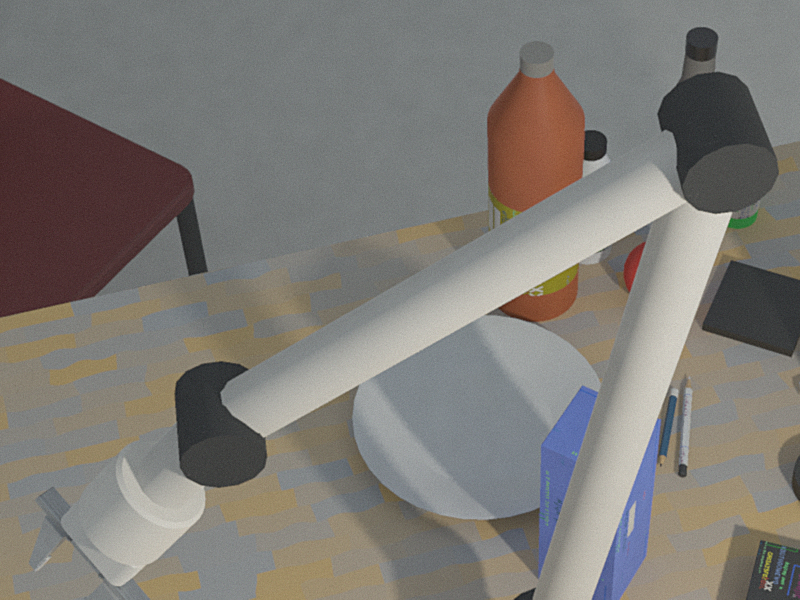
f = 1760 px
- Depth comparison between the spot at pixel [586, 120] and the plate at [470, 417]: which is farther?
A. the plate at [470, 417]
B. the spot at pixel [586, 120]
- B
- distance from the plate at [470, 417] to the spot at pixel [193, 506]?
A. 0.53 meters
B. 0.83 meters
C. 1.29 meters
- A
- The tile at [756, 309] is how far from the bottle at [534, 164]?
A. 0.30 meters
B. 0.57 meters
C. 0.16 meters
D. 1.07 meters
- A
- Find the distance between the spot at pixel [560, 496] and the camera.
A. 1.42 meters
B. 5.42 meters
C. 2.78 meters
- A
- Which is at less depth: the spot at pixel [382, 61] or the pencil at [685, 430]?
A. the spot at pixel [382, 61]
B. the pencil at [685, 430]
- B
